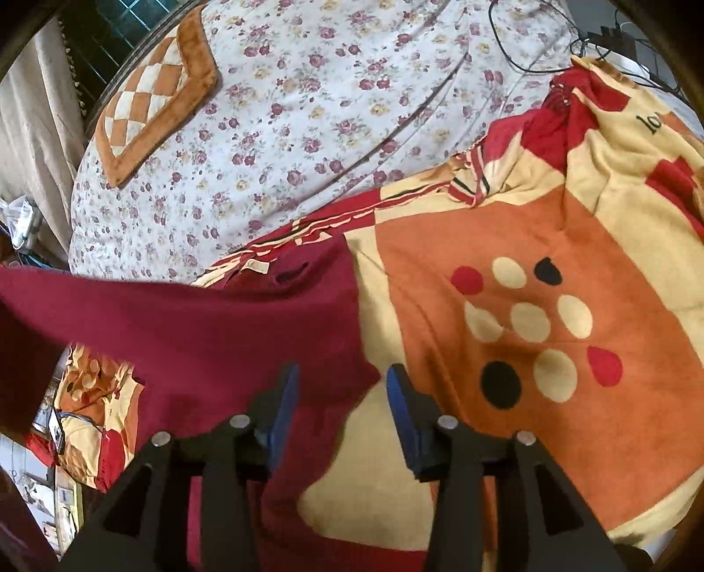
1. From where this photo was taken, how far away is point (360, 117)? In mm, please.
342
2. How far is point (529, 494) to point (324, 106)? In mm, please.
479
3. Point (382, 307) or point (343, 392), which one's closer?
point (343, 392)
